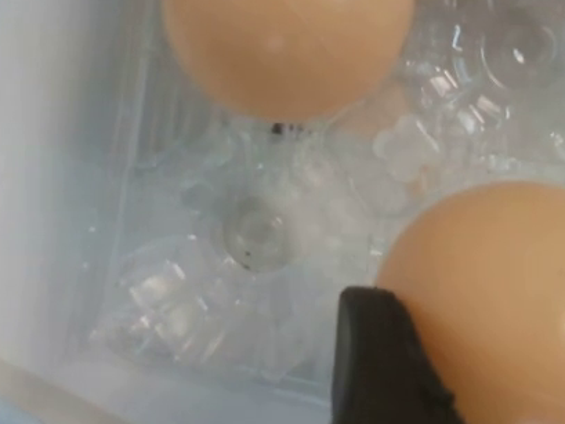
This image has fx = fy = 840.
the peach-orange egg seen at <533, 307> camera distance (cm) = 12.0
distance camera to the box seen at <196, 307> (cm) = 20.4
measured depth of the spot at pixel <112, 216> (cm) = 20.3
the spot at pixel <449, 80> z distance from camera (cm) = 18.2
